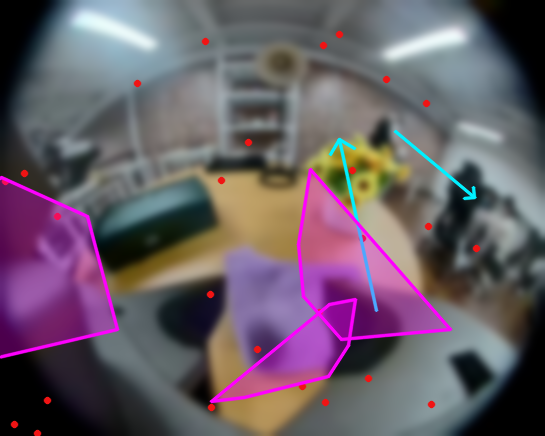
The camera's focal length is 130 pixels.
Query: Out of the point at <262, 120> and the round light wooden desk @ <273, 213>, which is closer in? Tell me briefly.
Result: The round light wooden desk @ <273, 213> is in front.
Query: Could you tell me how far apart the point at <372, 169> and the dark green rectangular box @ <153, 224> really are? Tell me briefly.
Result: They're about 35.4 centimeters apart.
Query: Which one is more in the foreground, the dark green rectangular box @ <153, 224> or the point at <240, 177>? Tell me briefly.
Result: Looks like the dark green rectangular box @ <153, 224>.
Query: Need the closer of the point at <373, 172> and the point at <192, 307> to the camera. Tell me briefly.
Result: The point at <192, 307> sits closer.
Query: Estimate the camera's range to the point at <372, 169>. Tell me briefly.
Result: The camera is 16.0 centimeters from the point at <372, 169>.
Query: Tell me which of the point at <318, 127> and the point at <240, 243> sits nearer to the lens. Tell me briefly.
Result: The point at <240, 243>.
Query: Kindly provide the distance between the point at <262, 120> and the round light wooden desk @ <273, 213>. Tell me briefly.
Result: roughly 229.4 centimeters
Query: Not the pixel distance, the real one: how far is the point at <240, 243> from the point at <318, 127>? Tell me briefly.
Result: Roughly 256.7 centimeters in a straight line.
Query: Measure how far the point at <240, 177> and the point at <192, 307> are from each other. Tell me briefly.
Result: It comes to 51.2 centimeters.
